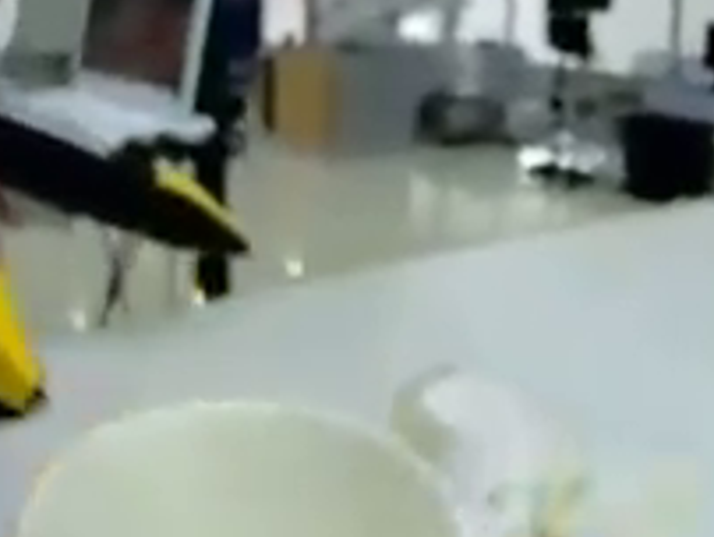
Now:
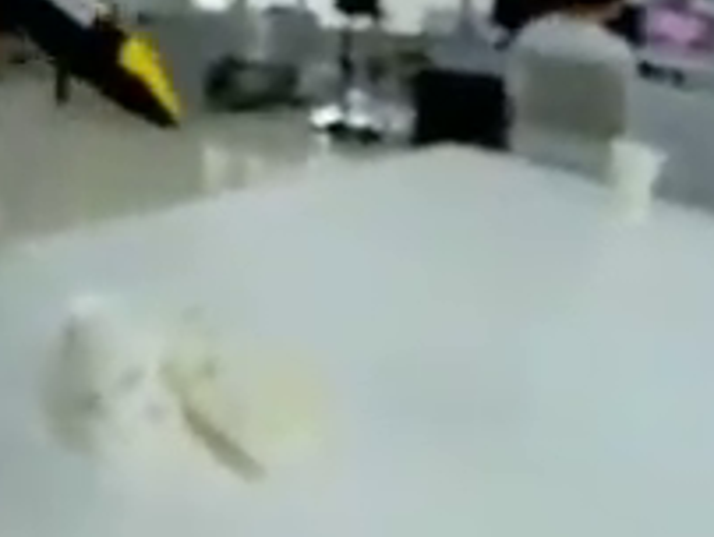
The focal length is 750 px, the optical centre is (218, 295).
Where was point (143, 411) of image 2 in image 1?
[497, 536]
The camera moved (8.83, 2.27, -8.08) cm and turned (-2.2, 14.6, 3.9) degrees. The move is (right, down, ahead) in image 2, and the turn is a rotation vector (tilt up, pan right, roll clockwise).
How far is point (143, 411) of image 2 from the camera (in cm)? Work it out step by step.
Same point in image 1: (497, 536)
Lens distortion: too large to triangulate
Depth by eye ≈ 40.0 cm
